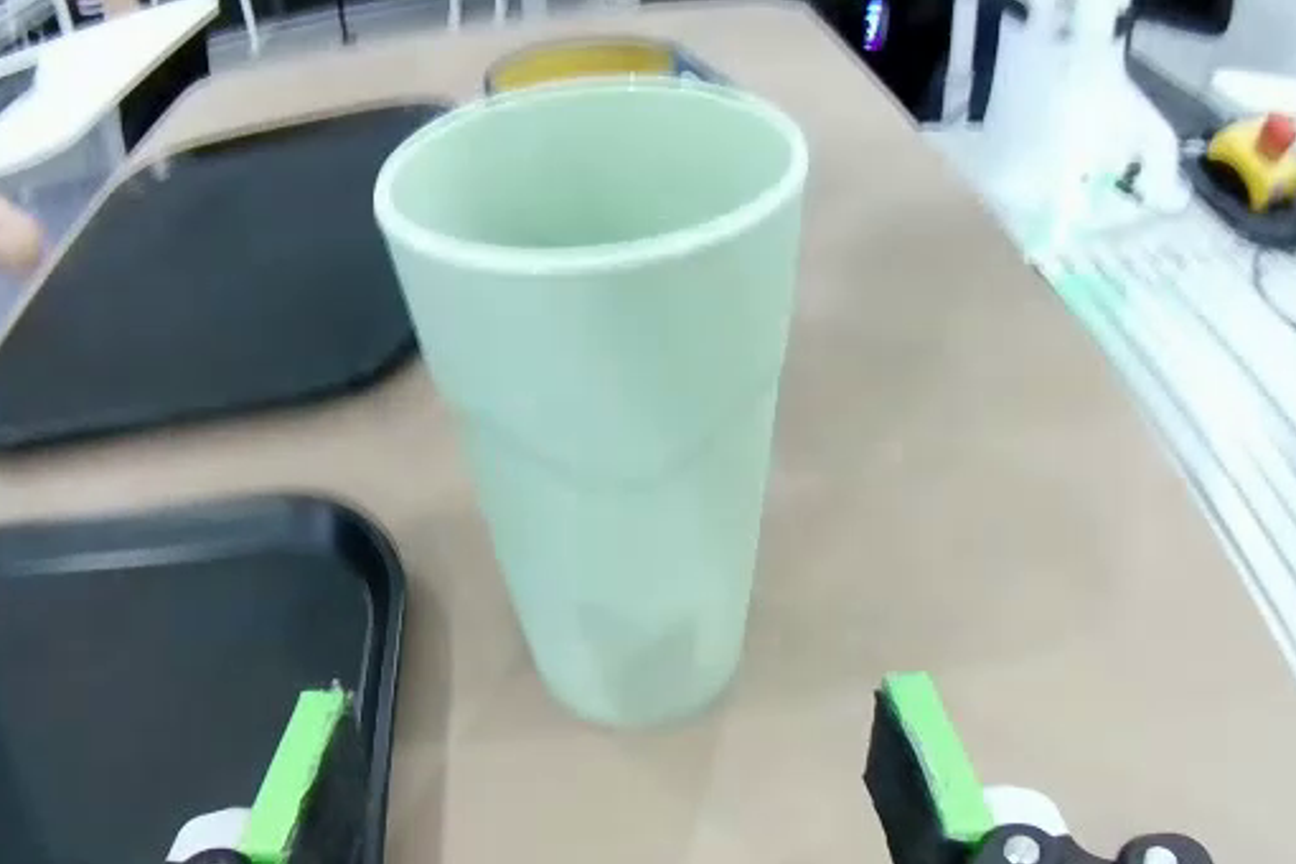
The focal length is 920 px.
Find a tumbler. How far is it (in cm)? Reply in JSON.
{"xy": [606, 390], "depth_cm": 16.6}
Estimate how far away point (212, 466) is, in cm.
35.9
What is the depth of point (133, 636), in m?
0.290
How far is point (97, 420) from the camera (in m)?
0.381
